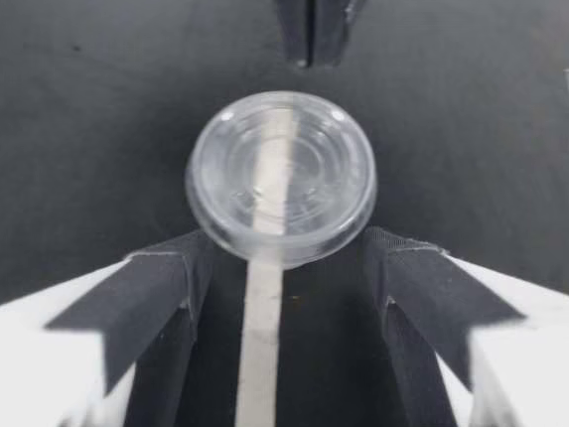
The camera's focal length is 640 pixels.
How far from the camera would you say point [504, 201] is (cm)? Approx. 19 cm.
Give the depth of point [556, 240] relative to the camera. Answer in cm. Approx. 18 cm.
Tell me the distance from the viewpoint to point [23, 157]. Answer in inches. Approx. 7 in.
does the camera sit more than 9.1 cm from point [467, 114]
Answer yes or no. Yes.
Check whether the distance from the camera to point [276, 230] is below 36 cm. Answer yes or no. Yes.
